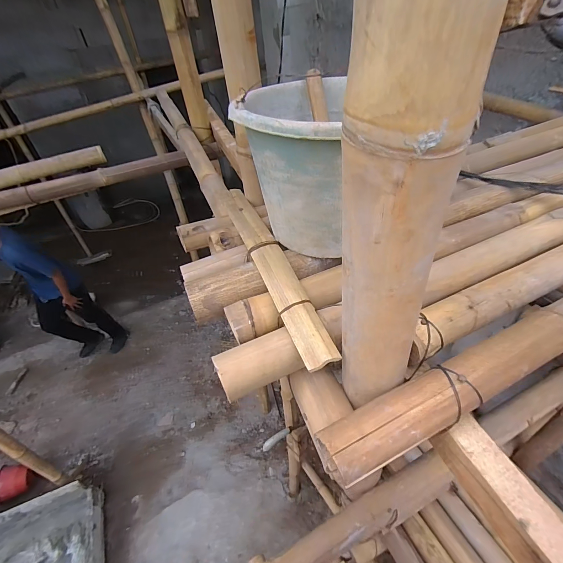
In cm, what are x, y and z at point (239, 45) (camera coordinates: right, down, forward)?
(-6.4, -35.8, 47.1)

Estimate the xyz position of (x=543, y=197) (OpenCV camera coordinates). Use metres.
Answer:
(0.497, -0.160, 0.589)

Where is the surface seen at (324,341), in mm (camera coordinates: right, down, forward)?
(49, 68, 353)

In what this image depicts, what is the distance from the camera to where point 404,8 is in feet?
0.46

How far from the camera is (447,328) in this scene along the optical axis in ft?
1.26

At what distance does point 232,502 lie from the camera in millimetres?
1865

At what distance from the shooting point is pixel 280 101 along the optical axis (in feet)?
1.63

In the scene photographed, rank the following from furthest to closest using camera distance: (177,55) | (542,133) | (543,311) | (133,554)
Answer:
(133,554) > (177,55) > (542,133) > (543,311)

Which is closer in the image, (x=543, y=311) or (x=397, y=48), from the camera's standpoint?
(x=397, y=48)

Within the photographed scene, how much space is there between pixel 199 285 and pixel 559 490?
225.0cm

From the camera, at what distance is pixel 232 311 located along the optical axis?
406 millimetres

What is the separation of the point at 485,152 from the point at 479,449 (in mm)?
695

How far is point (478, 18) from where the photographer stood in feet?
0.45

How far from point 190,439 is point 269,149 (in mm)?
2416

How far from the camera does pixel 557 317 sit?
1.237 feet

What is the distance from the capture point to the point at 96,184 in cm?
103.2

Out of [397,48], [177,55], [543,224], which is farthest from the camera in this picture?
[177,55]

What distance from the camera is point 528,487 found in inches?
12.08

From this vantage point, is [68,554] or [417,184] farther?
[68,554]

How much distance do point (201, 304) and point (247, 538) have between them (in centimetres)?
191.6

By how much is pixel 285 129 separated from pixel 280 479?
2176 mm

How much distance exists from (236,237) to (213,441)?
2149 mm

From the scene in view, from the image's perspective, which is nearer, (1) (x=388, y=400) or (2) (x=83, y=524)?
(1) (x=388, y=400)
